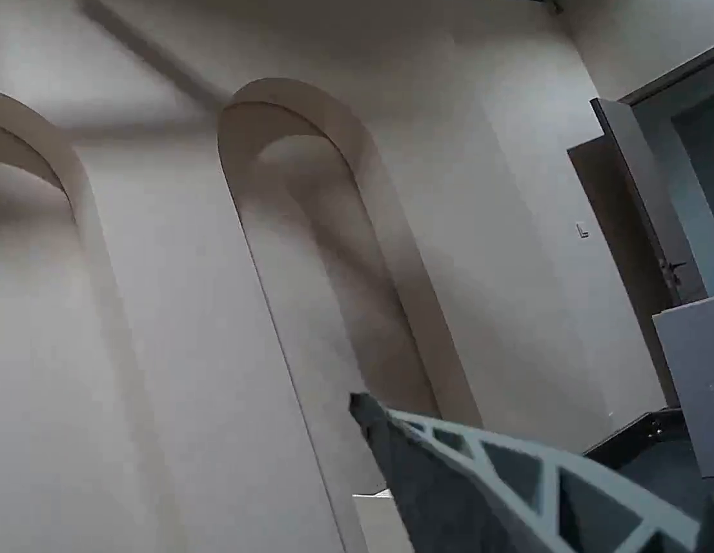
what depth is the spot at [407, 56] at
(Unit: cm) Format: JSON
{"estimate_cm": 301.3}
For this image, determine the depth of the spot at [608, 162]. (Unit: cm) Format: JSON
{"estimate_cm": 436.6}
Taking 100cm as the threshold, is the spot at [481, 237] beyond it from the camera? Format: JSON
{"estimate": true}
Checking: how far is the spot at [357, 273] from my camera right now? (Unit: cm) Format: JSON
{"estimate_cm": 262.4}
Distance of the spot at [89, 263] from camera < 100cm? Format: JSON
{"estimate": false}
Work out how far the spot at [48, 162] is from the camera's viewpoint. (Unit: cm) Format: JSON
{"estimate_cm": 186.1}
